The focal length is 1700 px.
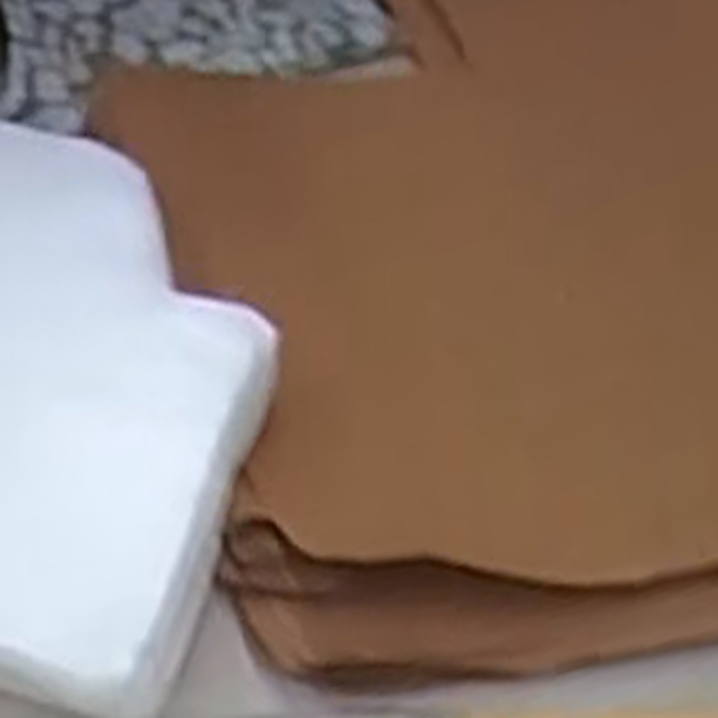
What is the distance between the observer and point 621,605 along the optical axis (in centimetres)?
42.4

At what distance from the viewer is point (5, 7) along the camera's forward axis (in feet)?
1.682

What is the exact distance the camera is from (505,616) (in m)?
0.411

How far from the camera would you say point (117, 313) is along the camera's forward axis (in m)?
0.433

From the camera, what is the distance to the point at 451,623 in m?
0.405

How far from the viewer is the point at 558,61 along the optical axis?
0.604m

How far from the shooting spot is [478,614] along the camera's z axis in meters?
0.408

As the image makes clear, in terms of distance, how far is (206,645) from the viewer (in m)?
0.395

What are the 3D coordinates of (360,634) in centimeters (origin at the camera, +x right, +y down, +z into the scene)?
(0.0, 6.4, 39.9)

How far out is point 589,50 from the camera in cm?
60.8
